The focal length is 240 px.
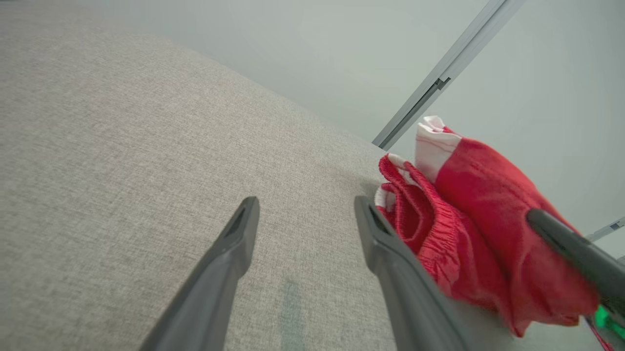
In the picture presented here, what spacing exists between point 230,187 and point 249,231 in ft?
0.313

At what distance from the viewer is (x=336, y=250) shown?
182 millimetres

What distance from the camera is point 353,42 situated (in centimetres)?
55.0

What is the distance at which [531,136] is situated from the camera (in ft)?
2.231

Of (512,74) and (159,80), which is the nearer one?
(159,80)

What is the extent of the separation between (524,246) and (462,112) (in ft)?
2.088

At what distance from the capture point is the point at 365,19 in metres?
0.520

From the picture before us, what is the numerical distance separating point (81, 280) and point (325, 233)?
143 millimetres

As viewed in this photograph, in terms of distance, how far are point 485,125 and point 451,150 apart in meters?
0.650

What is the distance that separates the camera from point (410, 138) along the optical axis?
72.0 centimetres

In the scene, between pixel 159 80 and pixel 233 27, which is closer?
pixel 159 80

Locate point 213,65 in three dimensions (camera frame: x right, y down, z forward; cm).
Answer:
(-13.2, -16.1, 31.5)

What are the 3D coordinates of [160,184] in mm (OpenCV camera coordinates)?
(-96, -1, 149)

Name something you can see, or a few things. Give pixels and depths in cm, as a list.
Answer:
- gathered waistband (439, 229): 16.6 cm

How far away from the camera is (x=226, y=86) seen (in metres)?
0.287

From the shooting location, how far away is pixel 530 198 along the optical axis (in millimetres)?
148

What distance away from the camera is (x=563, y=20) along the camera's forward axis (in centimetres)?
49.3

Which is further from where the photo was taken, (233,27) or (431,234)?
(233,27)
